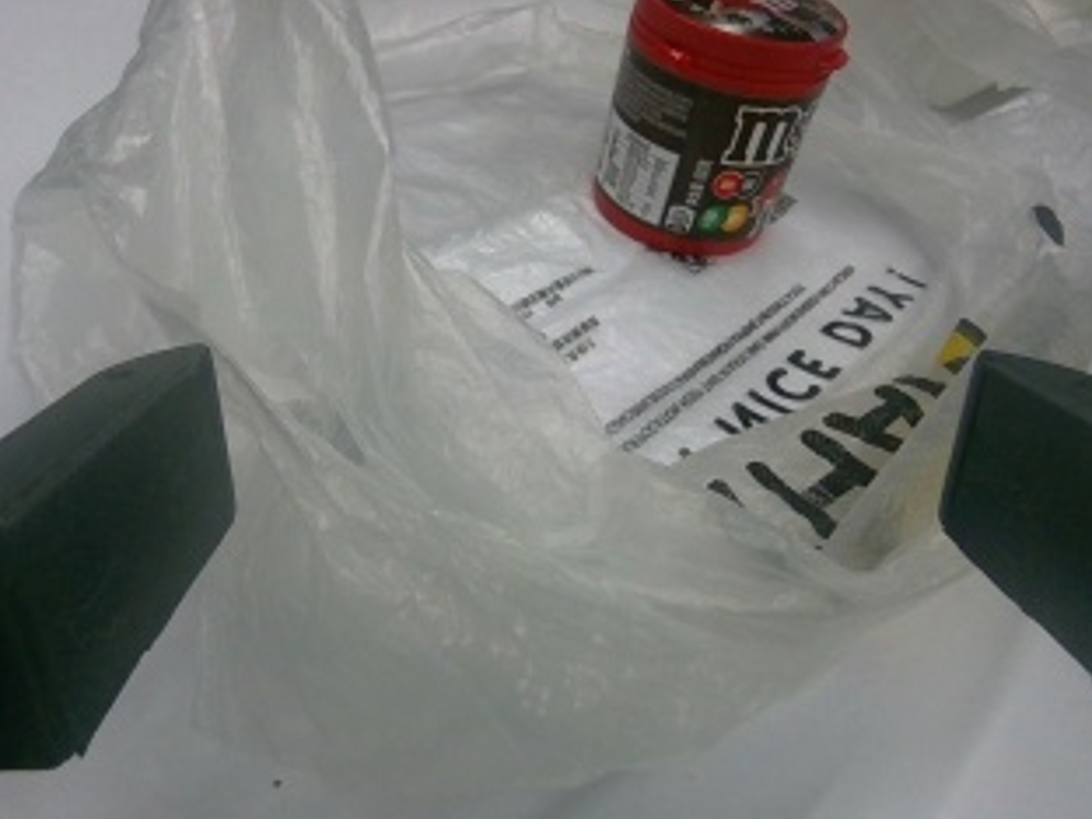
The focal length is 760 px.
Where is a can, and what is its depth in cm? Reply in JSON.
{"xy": [715, 113], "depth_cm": 22.6}
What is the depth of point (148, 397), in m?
0.07
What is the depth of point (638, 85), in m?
0.23
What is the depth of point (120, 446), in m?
0.07
